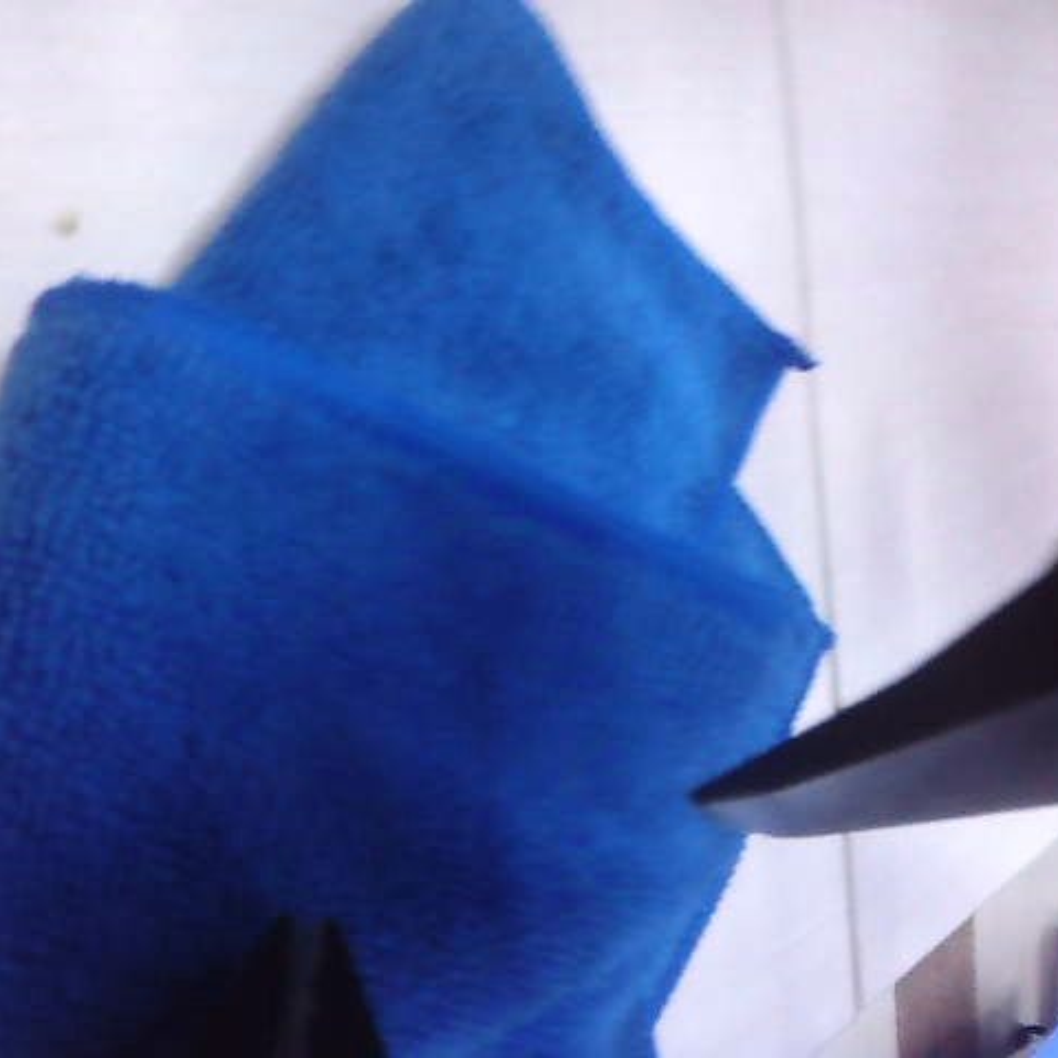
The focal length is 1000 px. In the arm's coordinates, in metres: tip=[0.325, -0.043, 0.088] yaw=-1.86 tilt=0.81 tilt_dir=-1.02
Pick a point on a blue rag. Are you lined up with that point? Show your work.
Blue rag: at (366, 600)
Spot straight below the gripper: (167, 852)
Error right in the picture: about 0.029 m
Error up in the picture: about 0.031 m
Picture right, in the arm's axes = (cos(yaw), sin(yaw)) = (cos(-1.86), sin(-1.86)) = (-0.285, -0.958)
Picture up, in the arm's axes = (-sin(yaw), cos(yaw)) = (0.958, -0.285)
Move = error right * picture right + error up * picture up = 0.029 * (-0.285, -0.958) + 0.031 * (0.958, -0.285) = (0.021, -0.037) m
Target = tip + move = (0.325, -0.043) + (0.021, -0.037) = (0.346, -0.080) m
Distance to move = sqrt(0.021^2 + (-0.037)^2) = 0.043 m
Lined up (within 0.02 m)? 0.043 >= 0.02, so no
